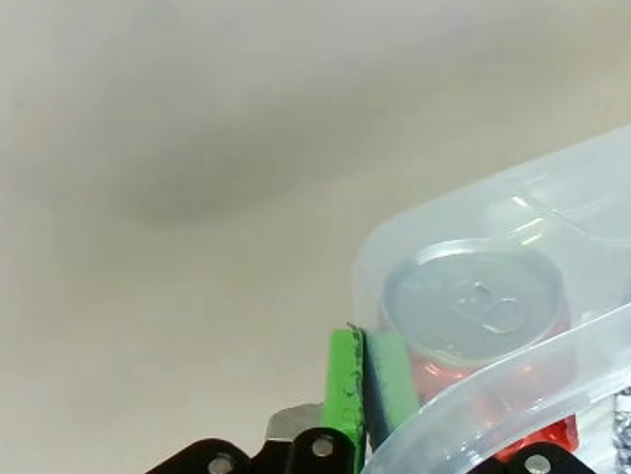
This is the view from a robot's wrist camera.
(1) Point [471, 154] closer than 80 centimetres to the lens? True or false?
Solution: true
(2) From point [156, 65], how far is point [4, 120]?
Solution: roughly 9.1 centimetres
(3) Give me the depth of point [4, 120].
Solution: roughly 32.7 centimetres
